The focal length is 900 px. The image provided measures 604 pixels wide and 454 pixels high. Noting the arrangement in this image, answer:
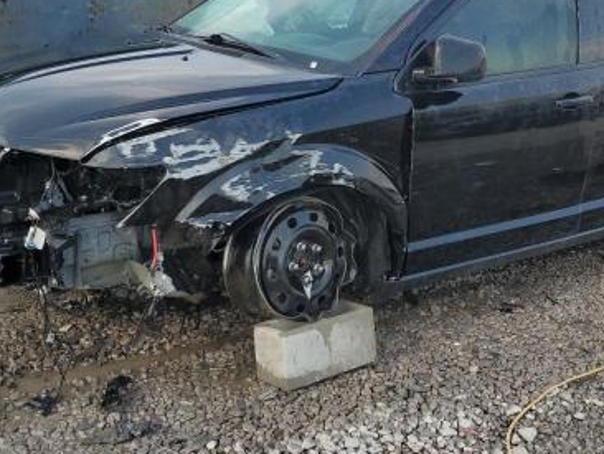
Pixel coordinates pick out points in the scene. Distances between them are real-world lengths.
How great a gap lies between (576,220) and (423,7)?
1527 millimetres

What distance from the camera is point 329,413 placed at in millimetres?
3511

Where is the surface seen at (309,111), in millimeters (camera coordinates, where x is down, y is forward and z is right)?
(-448, 3466, 29)

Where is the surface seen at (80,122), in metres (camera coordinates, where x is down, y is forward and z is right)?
(-0.37, 3.19, -0.77)

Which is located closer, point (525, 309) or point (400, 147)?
point (400, 147)

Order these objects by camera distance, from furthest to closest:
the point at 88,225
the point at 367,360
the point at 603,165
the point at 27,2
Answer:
the point at 27,2 → the point at 603,165 → the point at 367,360 → the point at 88,225

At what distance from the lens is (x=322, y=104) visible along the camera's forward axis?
3.51 meters

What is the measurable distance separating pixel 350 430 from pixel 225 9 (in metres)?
2.33

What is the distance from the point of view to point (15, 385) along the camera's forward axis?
361 cm

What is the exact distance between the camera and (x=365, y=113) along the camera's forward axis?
11.8 feet

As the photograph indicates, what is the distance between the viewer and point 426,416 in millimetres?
3523

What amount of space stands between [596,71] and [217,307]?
2228 millimetres

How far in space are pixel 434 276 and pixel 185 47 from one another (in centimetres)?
155

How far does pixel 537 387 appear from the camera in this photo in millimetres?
3808

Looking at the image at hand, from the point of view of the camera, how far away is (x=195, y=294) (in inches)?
137

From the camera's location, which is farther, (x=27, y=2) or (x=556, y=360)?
(x=27, y=2)

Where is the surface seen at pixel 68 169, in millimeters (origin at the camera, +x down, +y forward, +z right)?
(-207, 3256, -828)

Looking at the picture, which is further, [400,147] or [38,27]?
[38,27]

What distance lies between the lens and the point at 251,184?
3.29 metres

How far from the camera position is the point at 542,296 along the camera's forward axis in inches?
191

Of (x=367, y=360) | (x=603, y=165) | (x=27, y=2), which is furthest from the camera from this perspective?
(x=27, y=2)

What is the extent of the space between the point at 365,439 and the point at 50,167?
4.98ft

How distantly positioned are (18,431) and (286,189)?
1280mm
